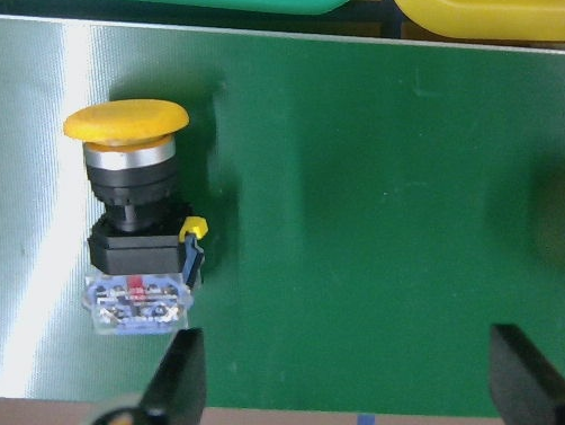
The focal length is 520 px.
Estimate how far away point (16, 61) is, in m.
0.183
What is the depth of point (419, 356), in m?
0.209
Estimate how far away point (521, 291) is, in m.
0.204
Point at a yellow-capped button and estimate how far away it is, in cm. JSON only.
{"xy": [124, 121], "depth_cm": 15.9}
